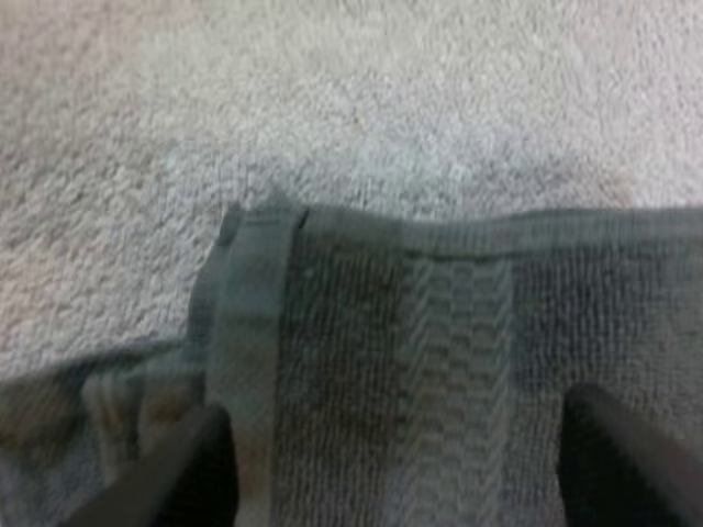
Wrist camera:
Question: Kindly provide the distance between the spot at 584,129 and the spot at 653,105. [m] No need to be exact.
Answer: Somewhere around 0.02 m.

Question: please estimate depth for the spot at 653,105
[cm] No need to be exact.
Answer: 20 cm.

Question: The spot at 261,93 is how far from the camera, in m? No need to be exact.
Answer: It's roughly 0.19 m from the lens.

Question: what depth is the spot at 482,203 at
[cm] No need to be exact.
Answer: That's 19 cm.

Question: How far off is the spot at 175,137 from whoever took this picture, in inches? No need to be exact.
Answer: 7 in or so.

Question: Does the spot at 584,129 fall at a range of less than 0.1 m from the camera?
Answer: no

